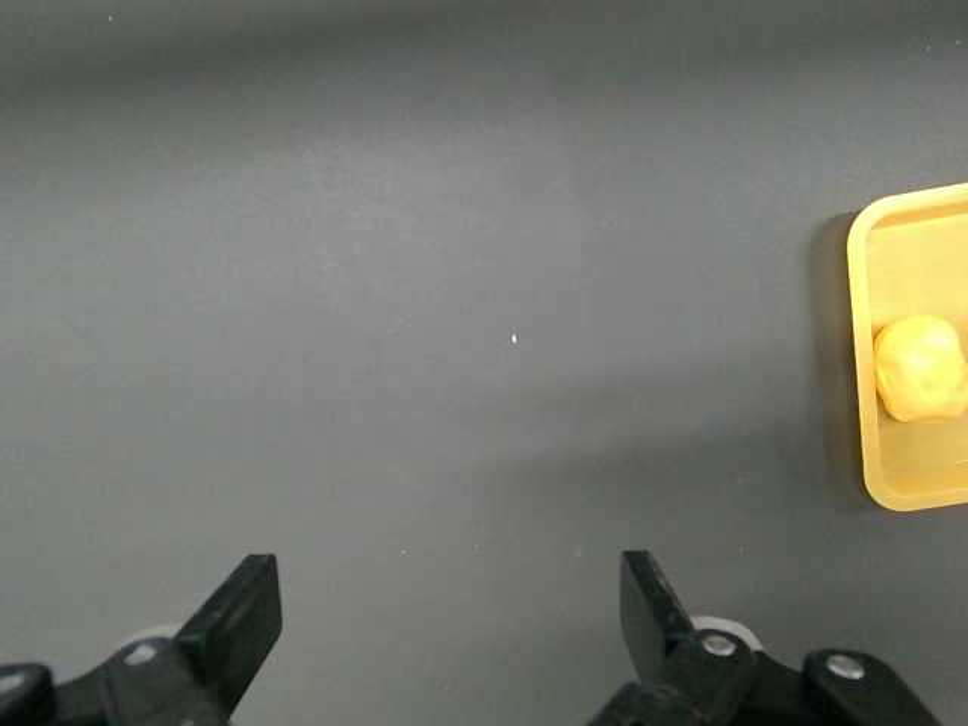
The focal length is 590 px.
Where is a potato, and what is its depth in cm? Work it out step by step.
Position in the image: (921, 368)
Edge pixels: (916, 317), (924, 420)
Span in pixels = √((924 − 916)² + (420 − 317)²) = 103 px
Physical span ≈ 8.1 cm
Distance from the camera = focal length × physical span ÷ span in pixels = 590 × 8.1 ÷ 103 = 46.4 cm
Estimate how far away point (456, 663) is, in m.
0.552
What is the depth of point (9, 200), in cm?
49.5
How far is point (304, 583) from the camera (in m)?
0.543
